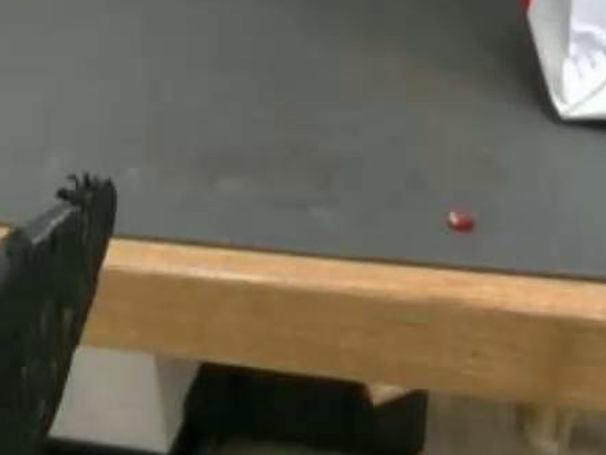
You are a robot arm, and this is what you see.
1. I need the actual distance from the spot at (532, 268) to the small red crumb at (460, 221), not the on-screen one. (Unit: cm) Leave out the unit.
2.8
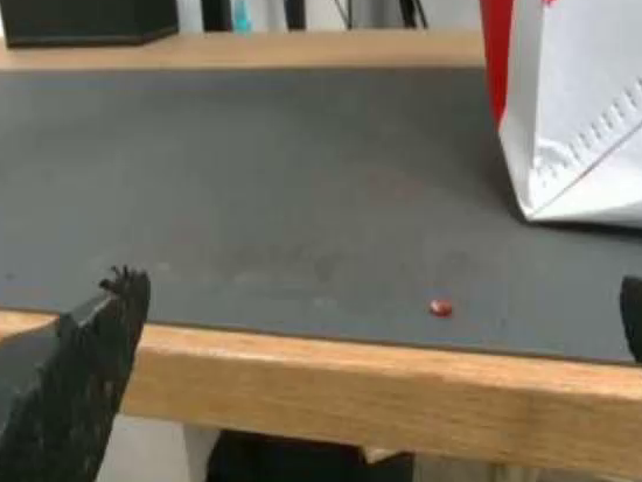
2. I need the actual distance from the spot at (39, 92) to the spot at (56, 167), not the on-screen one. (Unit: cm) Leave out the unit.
21.9
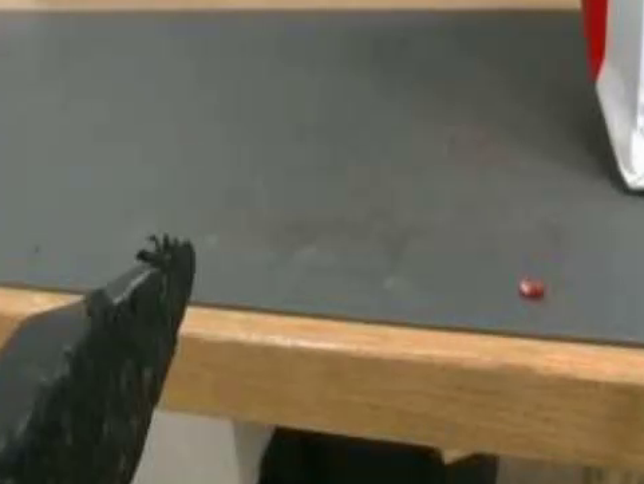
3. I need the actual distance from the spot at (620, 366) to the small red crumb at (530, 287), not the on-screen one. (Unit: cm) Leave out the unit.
3.9
